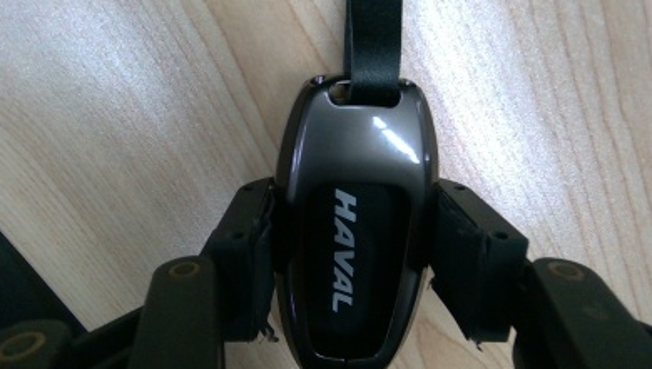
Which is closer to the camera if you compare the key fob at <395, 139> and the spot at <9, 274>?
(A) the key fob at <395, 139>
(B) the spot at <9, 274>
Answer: A
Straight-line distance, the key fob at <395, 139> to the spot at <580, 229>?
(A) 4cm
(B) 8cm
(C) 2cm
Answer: B
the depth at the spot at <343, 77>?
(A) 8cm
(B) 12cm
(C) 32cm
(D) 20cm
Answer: A
